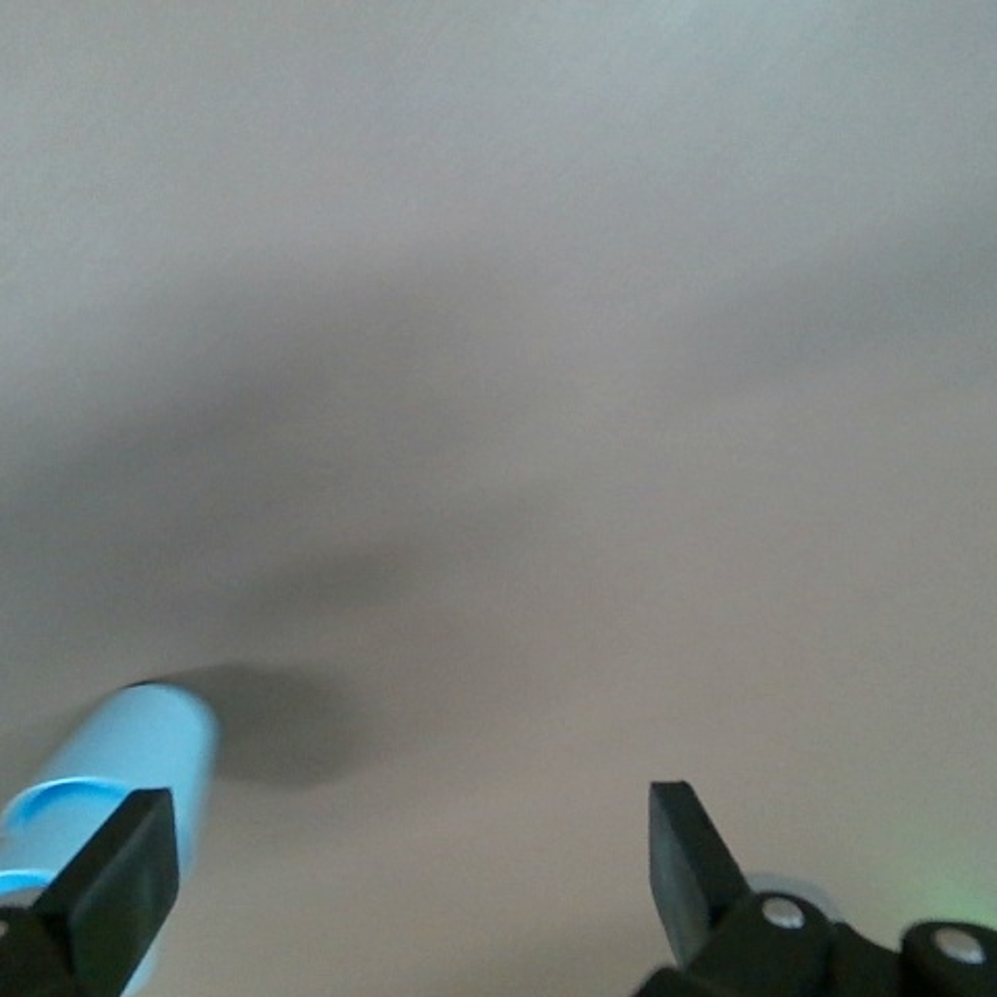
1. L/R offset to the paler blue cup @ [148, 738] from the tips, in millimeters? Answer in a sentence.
Centering the tool tip on the paler blue cup @ [148, 738] calls for a sideways translation of 132 millimeters to the left.
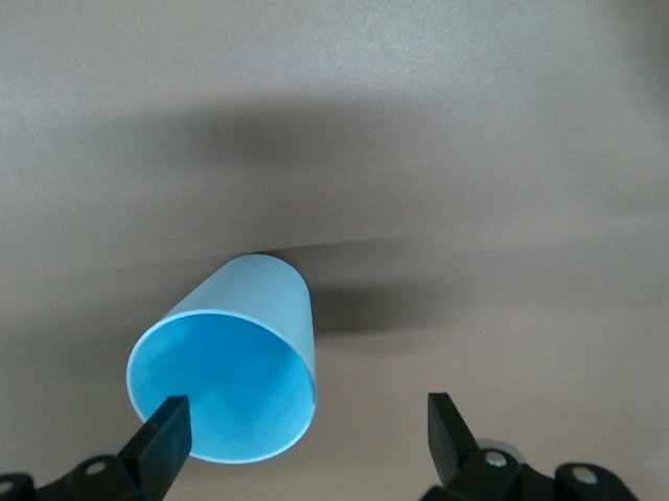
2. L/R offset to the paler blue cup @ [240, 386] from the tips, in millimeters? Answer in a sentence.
Centering the tool tip on the paler blue cup @ [240, 386] calls for a sideways translation of 37 millimeters to the left.
